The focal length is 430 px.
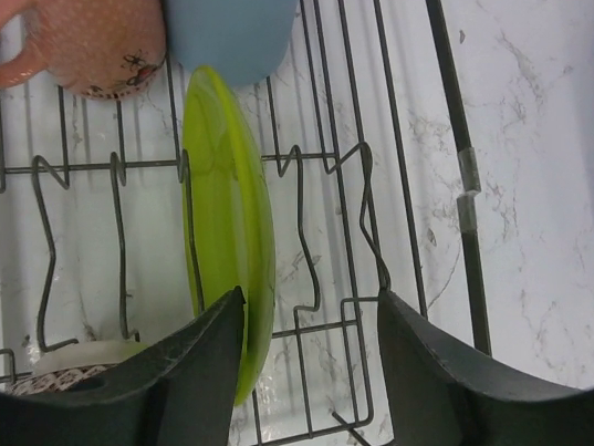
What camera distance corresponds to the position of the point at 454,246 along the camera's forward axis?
324 millimetres

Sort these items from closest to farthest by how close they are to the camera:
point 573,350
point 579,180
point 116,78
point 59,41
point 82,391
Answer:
point 82,391 < point 59,41 < point 116,78 < point 573,350 < point 579,180

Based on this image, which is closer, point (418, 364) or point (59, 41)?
point (418, 364)

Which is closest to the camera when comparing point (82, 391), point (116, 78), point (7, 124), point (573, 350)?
point (82, 391)

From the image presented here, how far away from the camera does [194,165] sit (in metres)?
0.248

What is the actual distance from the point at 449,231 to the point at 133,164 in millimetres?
228

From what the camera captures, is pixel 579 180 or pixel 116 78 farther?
pixel 579 180

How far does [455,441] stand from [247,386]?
10.6cm

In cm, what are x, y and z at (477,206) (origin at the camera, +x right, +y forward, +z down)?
(14.2, 33.6, -1.3)

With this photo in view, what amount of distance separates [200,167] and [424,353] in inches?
7.13

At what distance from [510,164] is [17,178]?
1.154 ft

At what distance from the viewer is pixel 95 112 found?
27.5 centimetres

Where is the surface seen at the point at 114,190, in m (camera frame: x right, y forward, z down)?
(-0.111, 0.270, -0.019)

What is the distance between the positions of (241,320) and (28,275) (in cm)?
17.4

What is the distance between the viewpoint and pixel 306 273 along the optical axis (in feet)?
0.955

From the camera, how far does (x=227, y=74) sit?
0.265 m

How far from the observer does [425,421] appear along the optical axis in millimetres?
82

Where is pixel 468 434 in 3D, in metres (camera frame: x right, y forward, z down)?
(0.024, 0.059, 0.030)

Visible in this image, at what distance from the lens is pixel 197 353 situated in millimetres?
92

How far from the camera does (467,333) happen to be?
0.314 meters

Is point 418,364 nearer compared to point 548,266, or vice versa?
point 418,364

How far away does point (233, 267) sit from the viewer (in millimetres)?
213

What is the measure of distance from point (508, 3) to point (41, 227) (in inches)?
16.02
